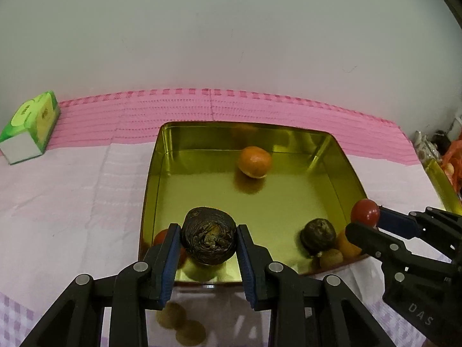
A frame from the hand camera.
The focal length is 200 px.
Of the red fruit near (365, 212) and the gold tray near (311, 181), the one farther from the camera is the gold tray.
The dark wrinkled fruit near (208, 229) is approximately 31mm in width.
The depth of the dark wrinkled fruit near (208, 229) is 108mm.
